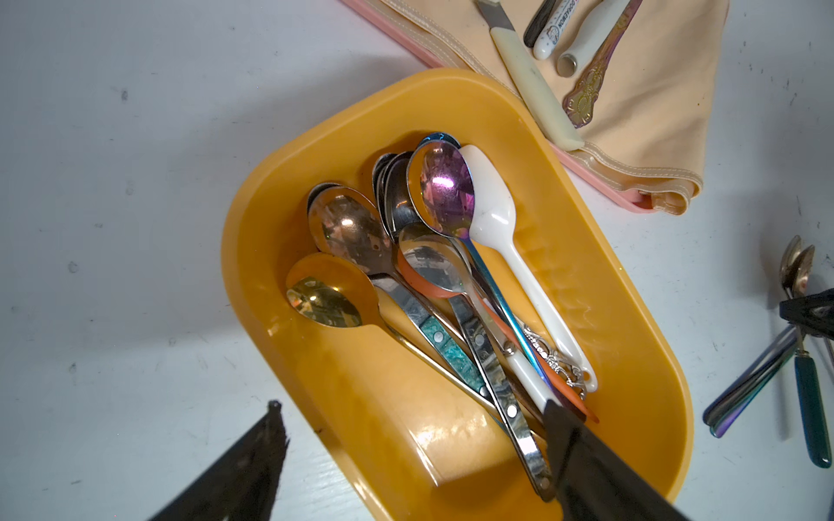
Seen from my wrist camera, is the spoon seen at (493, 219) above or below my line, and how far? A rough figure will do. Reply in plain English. 2 centimeters up relative to the gripper axis.
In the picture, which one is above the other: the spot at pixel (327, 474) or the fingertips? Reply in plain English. In the picture, the fingertips are above the spot at pixel (327, 474).
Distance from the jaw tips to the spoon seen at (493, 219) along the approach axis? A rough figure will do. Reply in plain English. Approximately 11 centimeters.
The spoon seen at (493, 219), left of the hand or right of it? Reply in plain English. Going by the photo, right.
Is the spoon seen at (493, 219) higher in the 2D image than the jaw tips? Yes.
